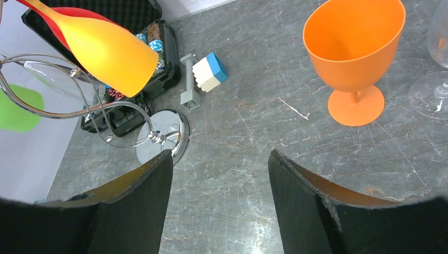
The blue-and-white block seen at [209, 71]: how wide (millimeters)? Number only.

64

How far off is the blue-and-white block seen at [209, 71] from whoever took this picture (millimeters)? Number only.

483

Using depth, how far is the orange goblet seen at [353, 27] from the blue-and-white block seen at [209, 71] (millimeters)? Number only.

289

The orange goblet is how far from the camera (millimeters)? Number only.

253

